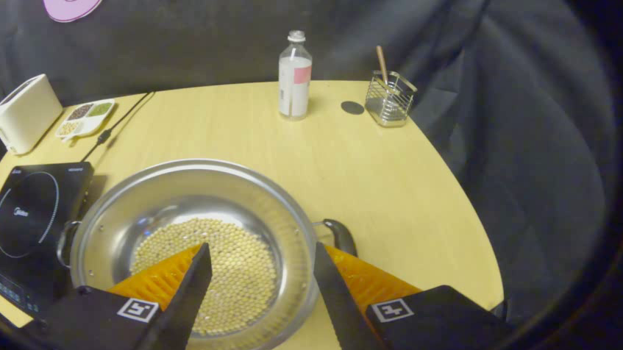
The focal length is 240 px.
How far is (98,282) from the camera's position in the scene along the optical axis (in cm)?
16.2

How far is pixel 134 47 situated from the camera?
370 millimetres

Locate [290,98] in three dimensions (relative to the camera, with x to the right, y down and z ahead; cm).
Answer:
(-3.7, -16.6, 43.0)

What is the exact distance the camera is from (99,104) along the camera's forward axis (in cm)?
41.3

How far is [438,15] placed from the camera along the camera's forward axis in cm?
44.8

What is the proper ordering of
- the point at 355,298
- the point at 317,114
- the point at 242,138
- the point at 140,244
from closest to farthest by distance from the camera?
the point at 355,298, the point at 140,244, the point at 242,138, the point at 317,114

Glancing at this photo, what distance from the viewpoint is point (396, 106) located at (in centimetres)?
46.0

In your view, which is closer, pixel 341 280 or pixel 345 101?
pixel 341 280

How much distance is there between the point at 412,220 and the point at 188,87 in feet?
2.02

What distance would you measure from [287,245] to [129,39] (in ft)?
1.99

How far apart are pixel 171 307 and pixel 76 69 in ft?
2.33

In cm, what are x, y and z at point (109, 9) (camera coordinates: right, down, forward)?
(-43.6, -42.4, 25.1)

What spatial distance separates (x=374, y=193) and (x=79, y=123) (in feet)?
2.27

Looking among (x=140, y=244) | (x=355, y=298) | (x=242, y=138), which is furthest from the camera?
(x=242, y=138)

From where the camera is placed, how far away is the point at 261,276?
259 millimetres

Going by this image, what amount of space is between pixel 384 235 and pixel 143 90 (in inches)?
26.80

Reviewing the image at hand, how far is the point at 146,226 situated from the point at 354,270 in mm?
287

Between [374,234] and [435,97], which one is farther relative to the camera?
[435,97]

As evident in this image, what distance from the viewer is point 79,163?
0.818 ft

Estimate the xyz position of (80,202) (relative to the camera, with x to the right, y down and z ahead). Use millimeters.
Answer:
(-340, 62, 228)

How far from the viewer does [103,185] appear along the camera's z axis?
0.980 feet

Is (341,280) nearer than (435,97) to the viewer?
Yes

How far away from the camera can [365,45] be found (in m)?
0.52
